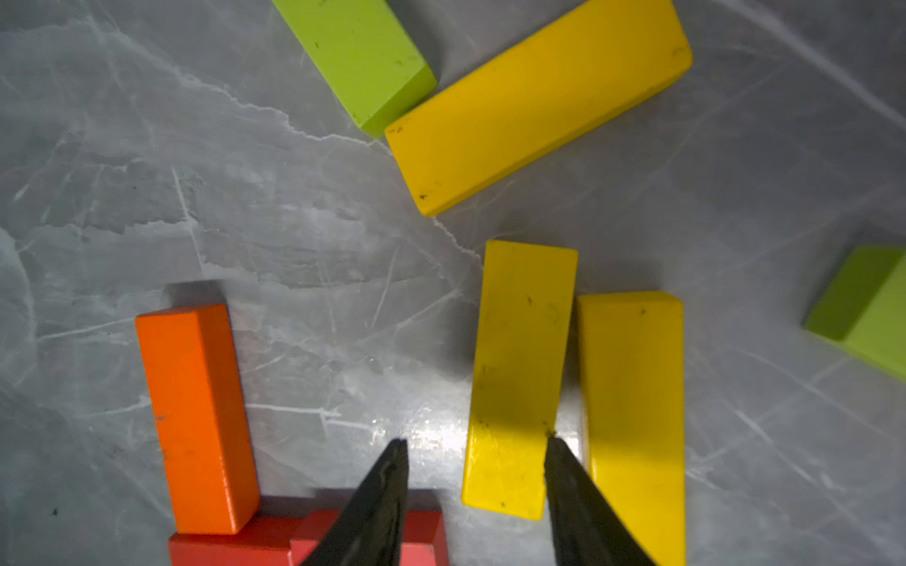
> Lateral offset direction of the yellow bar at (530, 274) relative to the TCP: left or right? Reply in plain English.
To line up with the yellow bar at (530, 274), the gripper must shift right.
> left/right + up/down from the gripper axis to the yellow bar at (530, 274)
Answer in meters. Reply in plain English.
The sideways and vertical offset from the gripper's axis to the yellow bar at (530, 274) is 0.020 m to the right and 0.042 m up.
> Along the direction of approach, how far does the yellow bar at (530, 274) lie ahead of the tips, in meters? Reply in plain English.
Counting only the direction the gripper points, the yellow bar at (530, 274) is ahead of the jaw tips by 0.031 m.
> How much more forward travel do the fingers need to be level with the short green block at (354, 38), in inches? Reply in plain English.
The forward offset of the short green block at (354, 38) from the gripper's fingertips along the gripper's axis is 2.5 in.
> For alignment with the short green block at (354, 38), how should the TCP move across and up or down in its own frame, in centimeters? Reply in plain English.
The alignment correction needed for the short green block at (354, 38) in the gripper's own frame is 3.8 cm to the left and 10.6 cm up.
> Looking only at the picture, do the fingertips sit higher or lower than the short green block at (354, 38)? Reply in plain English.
The fingertips are lower in the picture.
